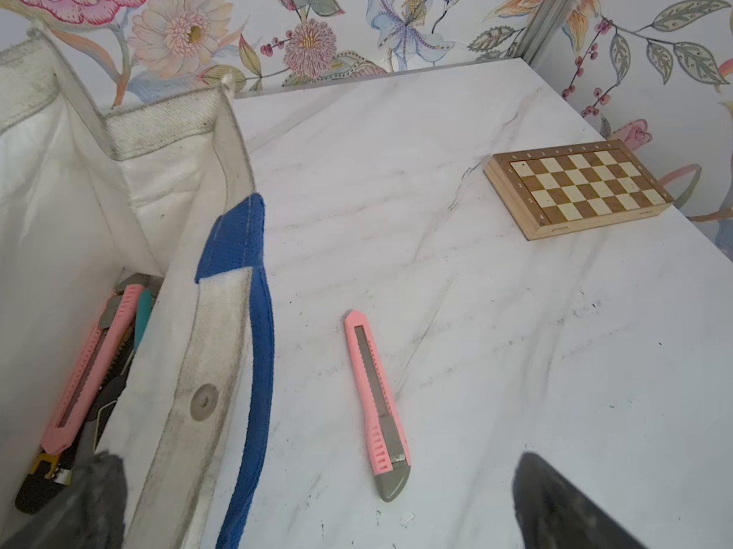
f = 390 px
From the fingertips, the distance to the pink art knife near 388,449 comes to 27 cm.
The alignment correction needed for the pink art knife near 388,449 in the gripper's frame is 6 cm to the right and 20 cm down.
